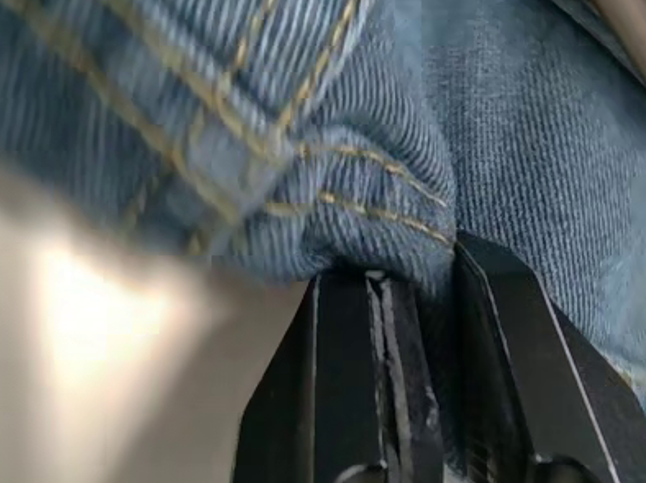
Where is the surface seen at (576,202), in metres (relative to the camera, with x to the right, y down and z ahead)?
(0.042, -0.007, 0.105)

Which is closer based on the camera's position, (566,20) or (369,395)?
(369,395)

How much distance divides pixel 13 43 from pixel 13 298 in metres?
0.03

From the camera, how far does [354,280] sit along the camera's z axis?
0.07 metres

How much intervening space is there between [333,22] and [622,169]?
6.4 centimetres

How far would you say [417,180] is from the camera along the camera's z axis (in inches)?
3.30

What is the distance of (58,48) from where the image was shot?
0.214 ft

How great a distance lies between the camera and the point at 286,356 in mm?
68

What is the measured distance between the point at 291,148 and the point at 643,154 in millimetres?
75

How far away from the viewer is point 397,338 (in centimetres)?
7.2

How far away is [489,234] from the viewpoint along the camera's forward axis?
102 millimetres

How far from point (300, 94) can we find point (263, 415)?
3.4 centimetres

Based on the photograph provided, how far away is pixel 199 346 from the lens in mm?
90

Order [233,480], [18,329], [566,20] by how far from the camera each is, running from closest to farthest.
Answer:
[233,480] → [18,329] → [566,20]

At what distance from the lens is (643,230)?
11.4 cm

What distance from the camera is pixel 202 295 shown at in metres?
0.09

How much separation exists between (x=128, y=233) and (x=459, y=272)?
4.1 centimetres

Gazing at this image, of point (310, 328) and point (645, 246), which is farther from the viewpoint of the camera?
point (645, 246)

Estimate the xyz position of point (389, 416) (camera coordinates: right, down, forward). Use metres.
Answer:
(0.007, 0.018, 0.065)

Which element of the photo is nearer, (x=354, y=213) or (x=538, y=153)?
(x=354, y=213)

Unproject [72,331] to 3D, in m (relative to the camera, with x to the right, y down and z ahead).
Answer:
(-0.031, 0.011, 0.083)

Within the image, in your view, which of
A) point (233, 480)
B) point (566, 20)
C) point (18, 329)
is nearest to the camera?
point (233, 480)

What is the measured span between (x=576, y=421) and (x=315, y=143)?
4.0cm
